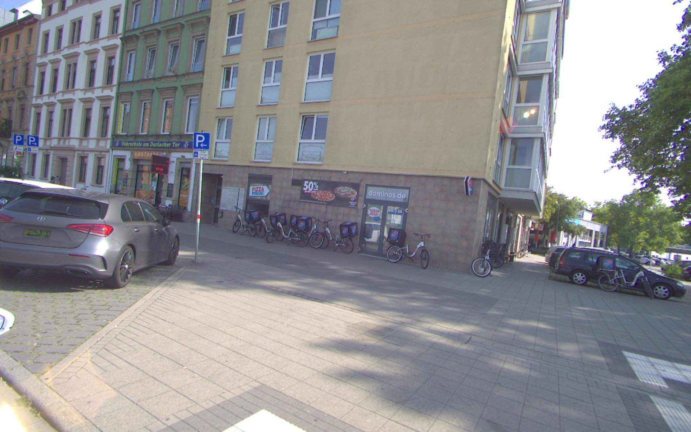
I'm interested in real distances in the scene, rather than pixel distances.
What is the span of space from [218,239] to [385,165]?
724cm

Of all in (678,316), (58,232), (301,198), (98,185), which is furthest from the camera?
(98,185)

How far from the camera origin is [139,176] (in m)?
23.7

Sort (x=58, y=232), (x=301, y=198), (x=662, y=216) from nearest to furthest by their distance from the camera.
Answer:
(x=58, y=232) → (x=301, y=198) → (x=662, y=216)

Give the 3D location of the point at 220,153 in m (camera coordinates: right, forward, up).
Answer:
(-6.82, 19.11, 3.76)

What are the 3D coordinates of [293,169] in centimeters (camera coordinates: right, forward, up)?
(-249, 1646, 251)

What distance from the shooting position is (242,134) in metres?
18.1

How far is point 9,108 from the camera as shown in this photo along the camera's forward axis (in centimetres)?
3422

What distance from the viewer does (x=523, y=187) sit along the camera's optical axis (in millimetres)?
15790

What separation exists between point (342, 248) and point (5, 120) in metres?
38.8

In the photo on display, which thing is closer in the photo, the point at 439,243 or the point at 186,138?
the point at 439,243

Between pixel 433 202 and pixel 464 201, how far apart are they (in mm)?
1120

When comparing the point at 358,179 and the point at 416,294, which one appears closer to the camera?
the point at 416,294

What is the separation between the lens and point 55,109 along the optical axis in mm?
29212

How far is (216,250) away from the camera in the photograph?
458 inches

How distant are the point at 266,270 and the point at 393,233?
575 centimetres

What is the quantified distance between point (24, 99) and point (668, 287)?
4688cm

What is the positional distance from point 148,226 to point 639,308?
475 inches

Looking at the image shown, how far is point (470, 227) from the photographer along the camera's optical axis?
40.9 feet

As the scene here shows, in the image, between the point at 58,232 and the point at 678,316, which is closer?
the point at 58,232

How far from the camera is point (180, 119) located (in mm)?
20945

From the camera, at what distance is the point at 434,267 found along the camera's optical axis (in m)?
13.0

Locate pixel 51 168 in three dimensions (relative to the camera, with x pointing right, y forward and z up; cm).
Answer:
(-2391, 2874, 443)
